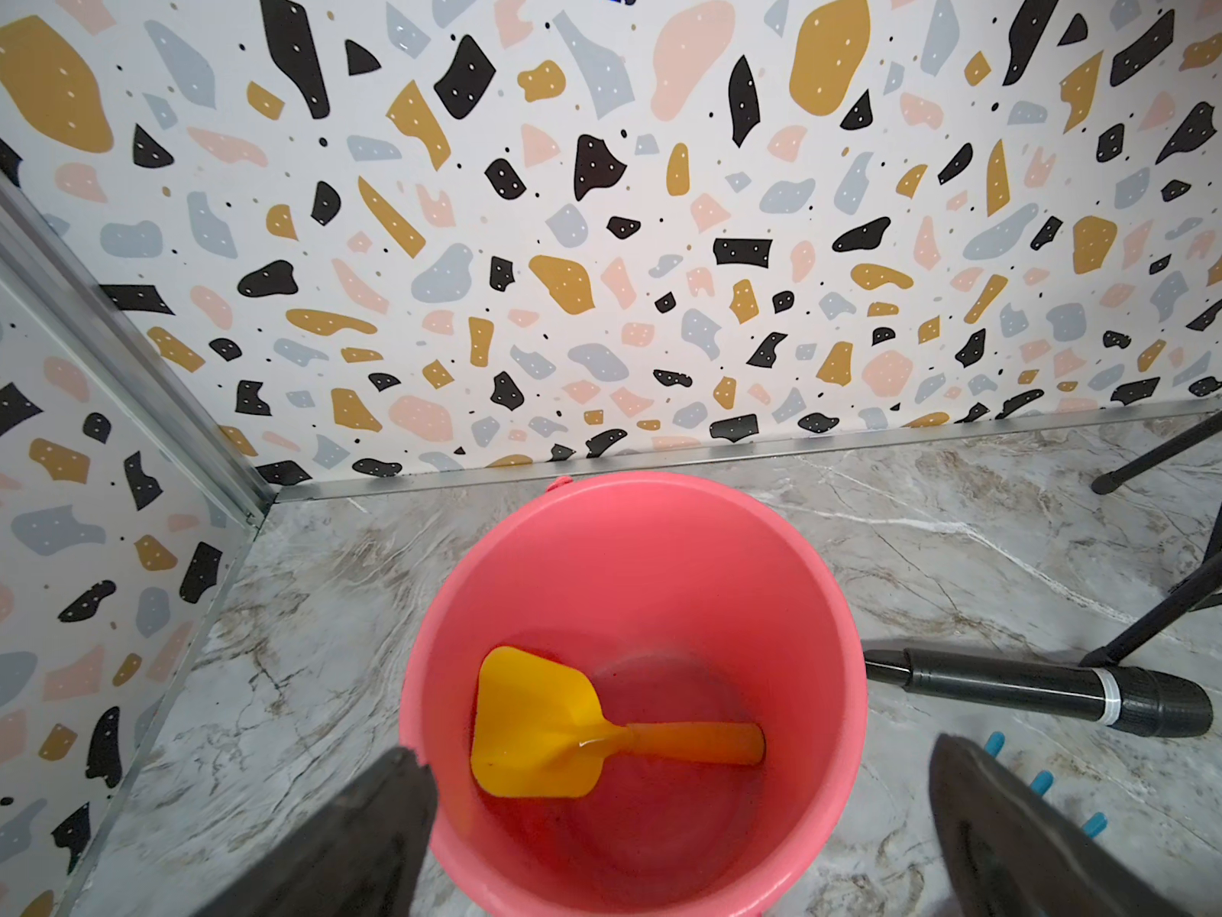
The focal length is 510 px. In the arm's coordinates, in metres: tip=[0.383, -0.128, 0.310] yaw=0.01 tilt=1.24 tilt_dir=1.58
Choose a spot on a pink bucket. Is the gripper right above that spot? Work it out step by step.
Pink bucket: pixel (648, 555)
Going straight down, the gripper lands: below the picture
Error right in the picture ≈ -0.018 m
Error up in the picture ≈ 0.174 m
Picture right, in the arm's axes = (cos(yaw), sin(yaw)) = (cos(0.01), sin(0.01)) = (1.000, 0.010)
Picture up, in the arm's axes = (-sin(yaw), cos(yaw)) = (-0.010, 1.000)
Move = error right · picture right + error up · picture up = -0.018 · (1.000, 0.010) + 0.174 · (-0.010, 1.000) = (-0.020, 0.174) m
Goal = tip + move = (0.383, -0.128) + (-0.020, 0.174) = (0.363, 0.046) m
Length of the move = √((-0.020)² + 0.174²) = 0.175 m
Lined up (within 0.02 m)? 0.175 ≥ 0.02, so no
